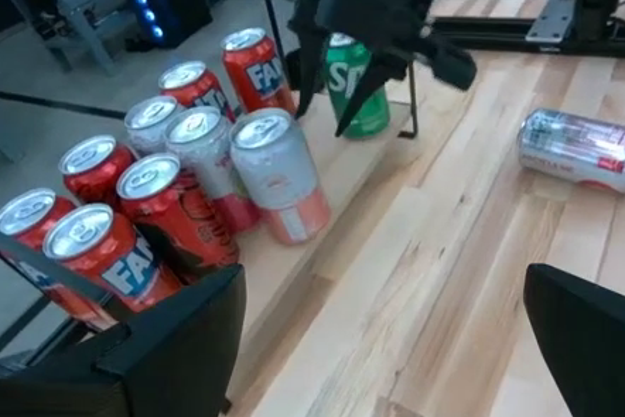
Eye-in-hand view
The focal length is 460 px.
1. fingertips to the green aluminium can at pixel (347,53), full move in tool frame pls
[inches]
left by 0.3 inches, up by 1.6 inches and forward by 15.5 inches
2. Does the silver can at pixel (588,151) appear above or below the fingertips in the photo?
above
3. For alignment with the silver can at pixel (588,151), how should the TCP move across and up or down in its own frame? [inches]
right by 9.0 inches and down by 1.9 inches
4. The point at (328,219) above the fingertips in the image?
yes
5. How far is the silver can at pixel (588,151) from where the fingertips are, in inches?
approximately 16.3 inches
